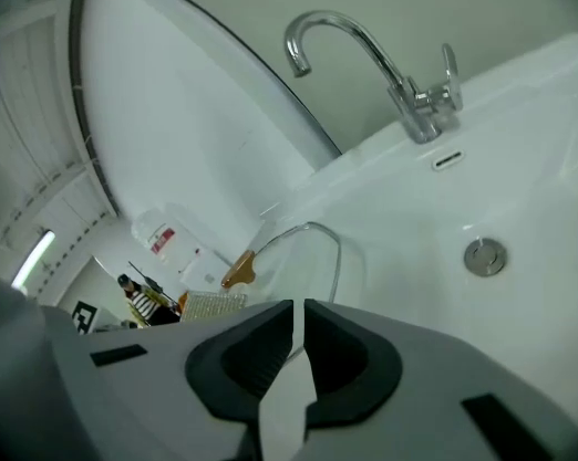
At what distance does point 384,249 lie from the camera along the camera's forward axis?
287 millimetres

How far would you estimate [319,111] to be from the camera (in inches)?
16.06

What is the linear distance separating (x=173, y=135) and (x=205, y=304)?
645 millimetres

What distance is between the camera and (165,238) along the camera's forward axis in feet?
3.172

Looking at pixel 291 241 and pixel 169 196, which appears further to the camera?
pixel 169 196

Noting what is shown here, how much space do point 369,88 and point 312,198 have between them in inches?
12.84

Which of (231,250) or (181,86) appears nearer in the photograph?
(181,86)

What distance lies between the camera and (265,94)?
14.02 inches

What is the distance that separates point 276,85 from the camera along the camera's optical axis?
39.0 centimetres

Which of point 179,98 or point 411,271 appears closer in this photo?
point 411,271

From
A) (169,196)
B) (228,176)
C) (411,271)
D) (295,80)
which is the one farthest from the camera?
(169,196)

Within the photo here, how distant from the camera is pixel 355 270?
30.8cm

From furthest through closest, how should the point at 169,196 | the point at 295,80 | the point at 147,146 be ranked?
the point at 169,196, the point at 147,146, the point at 295,80

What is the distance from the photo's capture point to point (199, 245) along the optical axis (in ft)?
3.741

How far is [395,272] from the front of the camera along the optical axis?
251 mm

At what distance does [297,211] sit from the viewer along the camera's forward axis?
1.519ft

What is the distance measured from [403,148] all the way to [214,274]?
3.910 feet

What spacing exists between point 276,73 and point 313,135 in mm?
225

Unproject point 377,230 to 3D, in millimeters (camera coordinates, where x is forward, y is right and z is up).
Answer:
(293, 166, -1)

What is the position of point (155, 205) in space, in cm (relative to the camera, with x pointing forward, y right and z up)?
(109.5, -103.0, 18.2)

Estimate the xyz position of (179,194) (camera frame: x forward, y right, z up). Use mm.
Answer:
(793, -582, 187)

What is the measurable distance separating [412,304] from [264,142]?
18.23 inches

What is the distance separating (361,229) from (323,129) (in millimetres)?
330
